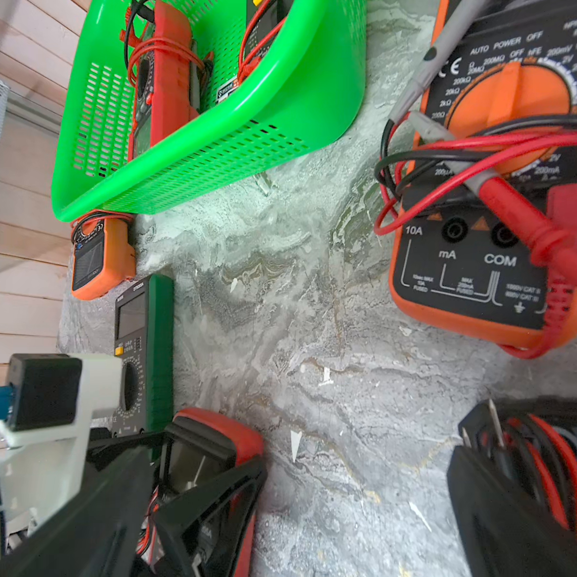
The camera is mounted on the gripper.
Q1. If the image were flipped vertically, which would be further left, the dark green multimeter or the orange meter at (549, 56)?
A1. The dark green multimeter

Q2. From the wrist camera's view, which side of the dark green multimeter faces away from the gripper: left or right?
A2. Left

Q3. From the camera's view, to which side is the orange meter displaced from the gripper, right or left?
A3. Right

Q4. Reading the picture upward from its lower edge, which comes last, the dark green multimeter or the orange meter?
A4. The orange meter

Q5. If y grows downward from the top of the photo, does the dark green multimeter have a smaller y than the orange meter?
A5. No

